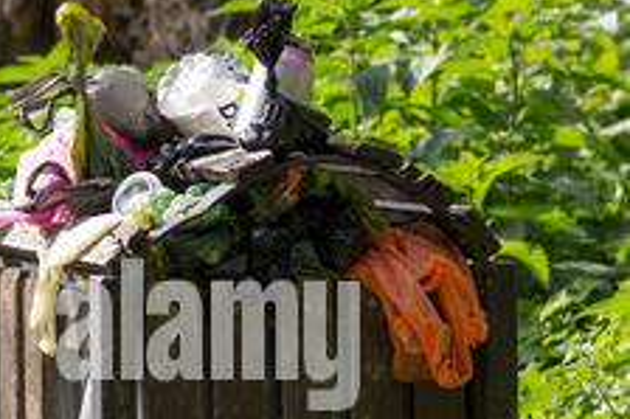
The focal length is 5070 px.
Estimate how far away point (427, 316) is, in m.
8.66
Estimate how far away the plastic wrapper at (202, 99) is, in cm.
912.5
